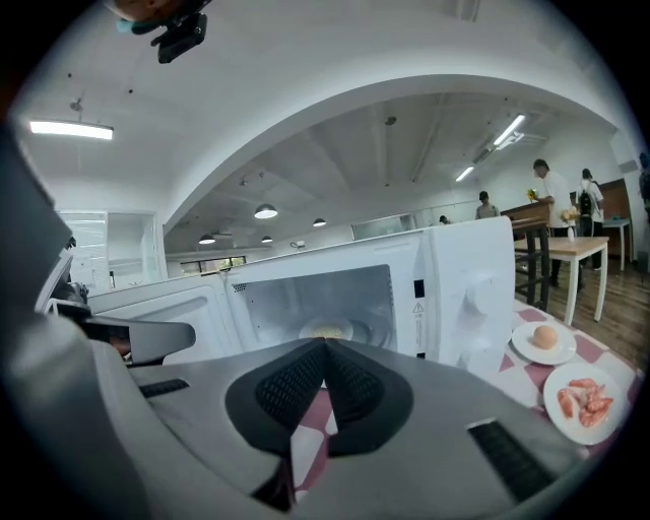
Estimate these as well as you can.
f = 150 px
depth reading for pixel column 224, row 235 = 15.8 ft
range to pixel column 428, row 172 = 12.6 ft
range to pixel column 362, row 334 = 1.1 ft
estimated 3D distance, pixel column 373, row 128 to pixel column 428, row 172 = 9.1 ft
